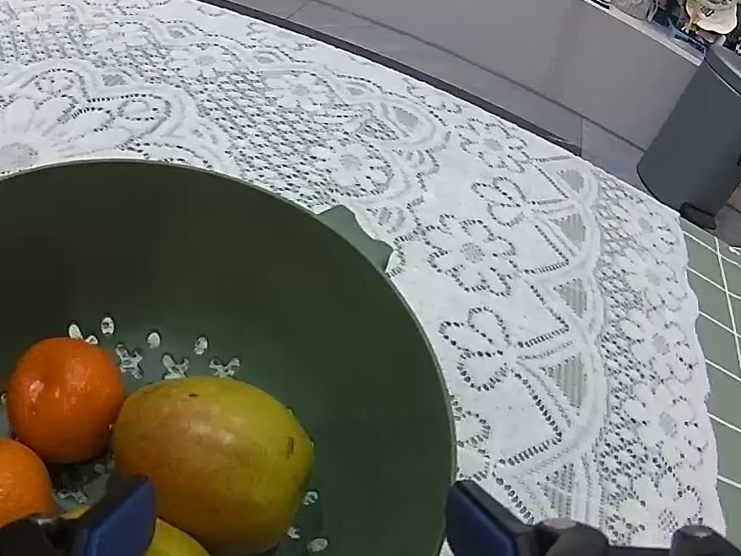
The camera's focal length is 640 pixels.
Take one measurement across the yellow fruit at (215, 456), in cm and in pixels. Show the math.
Physical span ≈ 6.7 cm
Opposite edges: (129, 396), (294, 511)
Span in the image = √((294 - 129)² + (511 - 396)²) = 201 px
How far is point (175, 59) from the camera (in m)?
0.435
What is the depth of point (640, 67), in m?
1.339
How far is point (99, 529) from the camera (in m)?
0.107
